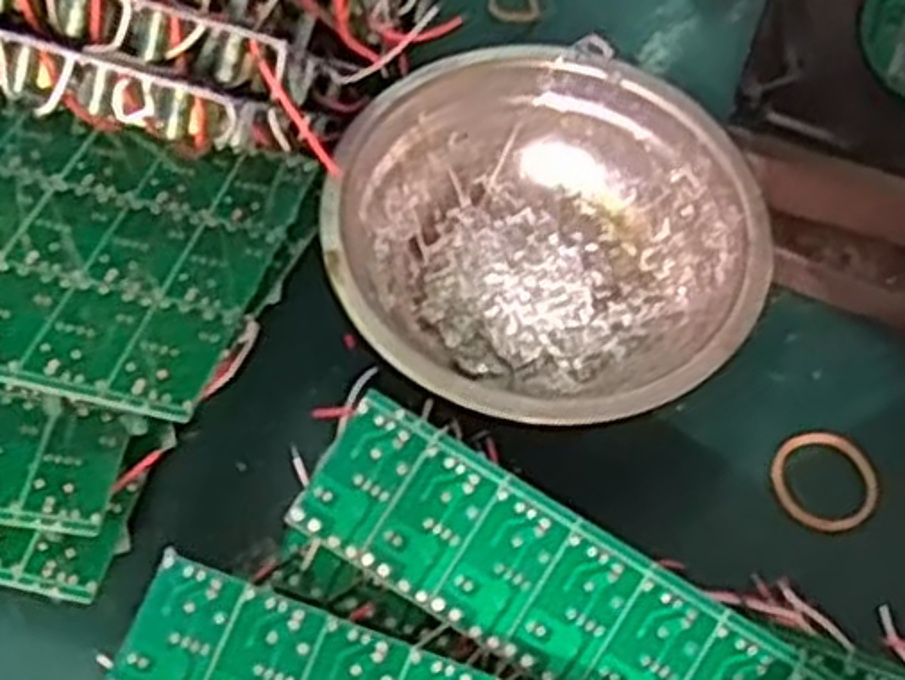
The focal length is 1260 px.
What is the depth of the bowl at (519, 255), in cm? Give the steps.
Endpoints: (320, 229), (773, 232)
Actual span ≈ 13.6 cm
Span in pixels = √((773 − 320)² + (232 − 229)²) = 453 px
Distance = focal length × actual span ÷ span in pixels = 1260 × 13.6 ÷ 453 = 37.8 cm
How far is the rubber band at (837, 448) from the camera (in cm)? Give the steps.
Endpoints: (769, 482), (880, 483)
Actual span ≈ 3.3 cm
Span in pixels = √((880 − 769)² + (483 − 482)²) = 111 px
Distance = focal length × actual span ÷ span in pixels = 1260 × 3.3 ÷ 111 = 37.5 cm
